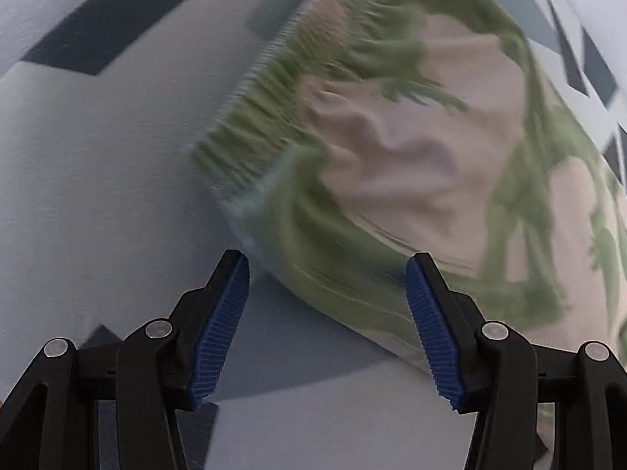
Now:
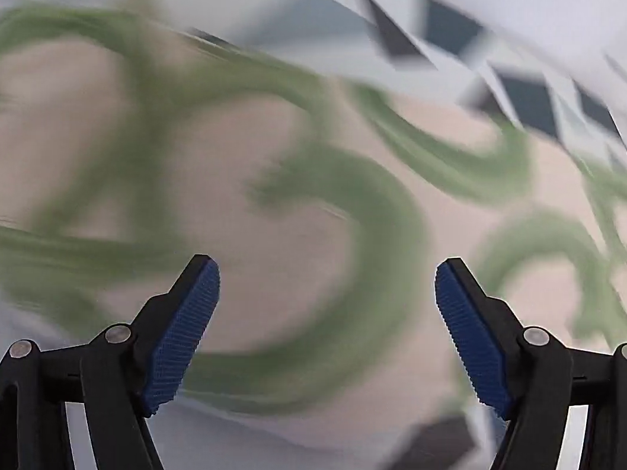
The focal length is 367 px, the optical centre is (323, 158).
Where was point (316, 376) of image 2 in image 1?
hidden
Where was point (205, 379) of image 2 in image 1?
[412, 360]
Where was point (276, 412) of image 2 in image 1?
hidden
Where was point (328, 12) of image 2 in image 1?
[531, 7]
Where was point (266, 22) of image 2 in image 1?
out of view
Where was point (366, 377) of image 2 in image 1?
hidden
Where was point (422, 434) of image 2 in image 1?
hidden
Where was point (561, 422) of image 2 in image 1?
on the gripper
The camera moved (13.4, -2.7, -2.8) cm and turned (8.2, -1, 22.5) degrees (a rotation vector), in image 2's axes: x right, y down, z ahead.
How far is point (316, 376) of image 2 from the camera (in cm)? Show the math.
In image 1: hidden, so can't triangulate
Depth by eye ≈ 16.7 cm
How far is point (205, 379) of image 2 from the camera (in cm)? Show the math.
In image 1: (412, 360)
Lens distortion: too large to triangulate
Depth by eye ≈ 15.2 cm
